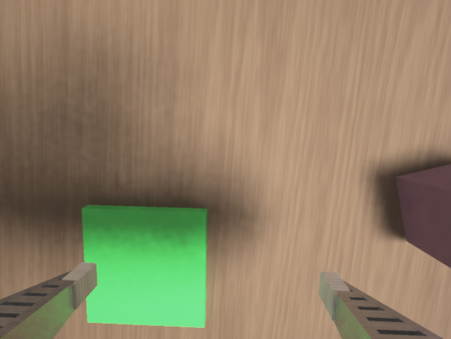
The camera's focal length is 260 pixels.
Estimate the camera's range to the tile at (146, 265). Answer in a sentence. It's about 16.1 cm away.
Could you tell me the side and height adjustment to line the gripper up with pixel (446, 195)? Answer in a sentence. Go 11.0 cm right and 3.2 cm up.
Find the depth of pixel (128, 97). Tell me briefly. Close to 15.5 cm.
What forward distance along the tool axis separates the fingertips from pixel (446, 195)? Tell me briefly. Roughly 1.8 cm ahead of the tips.
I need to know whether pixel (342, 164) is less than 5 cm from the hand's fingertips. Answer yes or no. No.
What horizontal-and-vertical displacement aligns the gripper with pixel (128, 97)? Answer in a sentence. 5.3 cm left and 8.2 cm up should do it.
